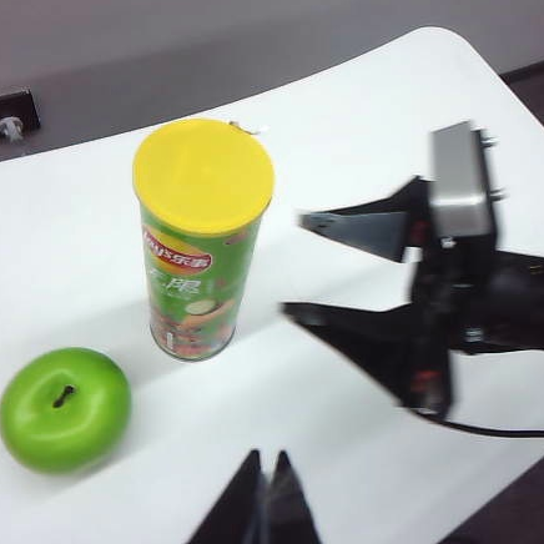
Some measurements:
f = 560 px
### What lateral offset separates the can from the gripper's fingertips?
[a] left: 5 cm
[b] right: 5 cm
a

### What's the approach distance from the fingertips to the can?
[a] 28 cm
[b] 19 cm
b

